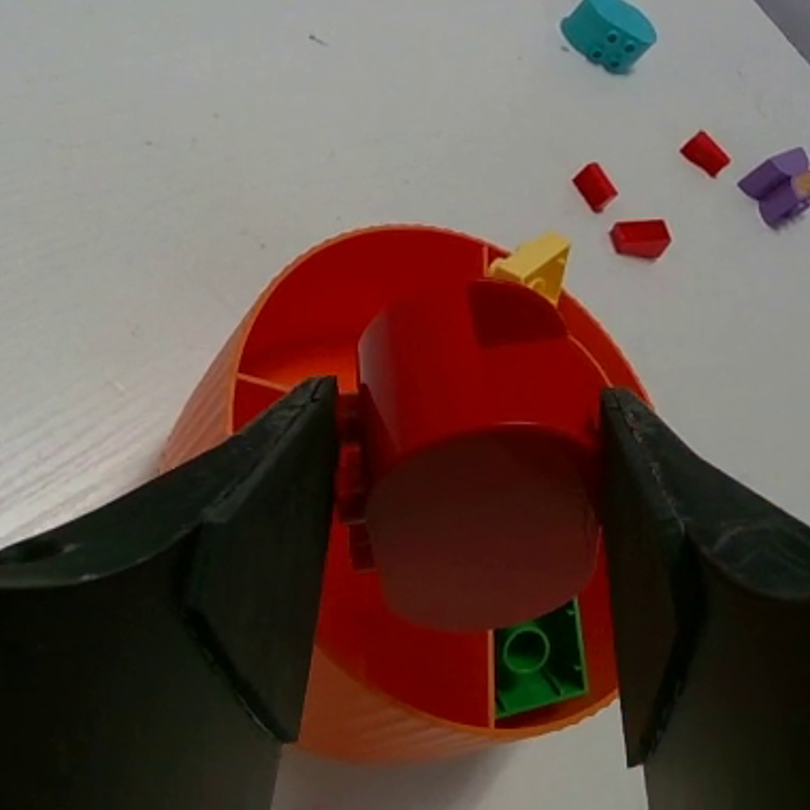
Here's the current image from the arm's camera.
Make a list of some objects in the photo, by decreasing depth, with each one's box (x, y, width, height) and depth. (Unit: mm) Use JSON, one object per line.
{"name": "purple block", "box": [738, 147, 72, 53], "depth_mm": 614}
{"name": "orange bowl", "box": [160, 226, 486, 535], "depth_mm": 291}
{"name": "yellow block", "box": [488, 232, 83, 71], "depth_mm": 261}
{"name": "green block", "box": [495, 601, 93, 117], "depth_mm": 226}

